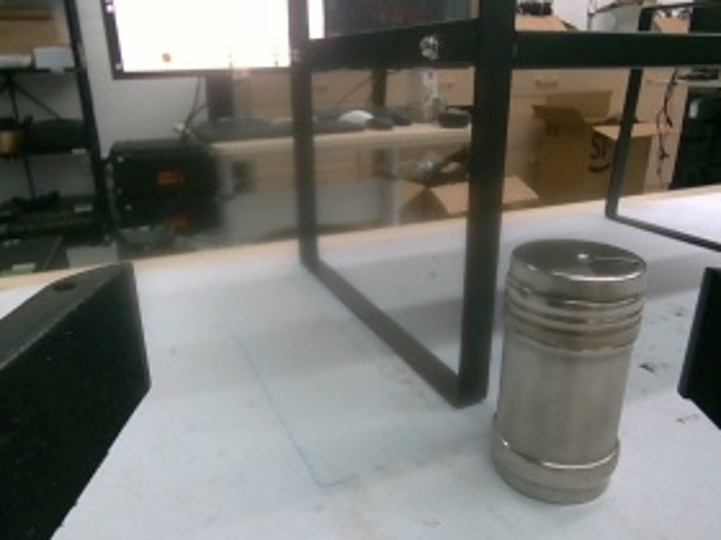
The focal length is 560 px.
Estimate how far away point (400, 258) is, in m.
0.417
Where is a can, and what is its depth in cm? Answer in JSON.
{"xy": [567, 371], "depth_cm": 16.7}
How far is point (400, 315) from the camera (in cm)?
32.1
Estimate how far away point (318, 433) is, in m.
0.221
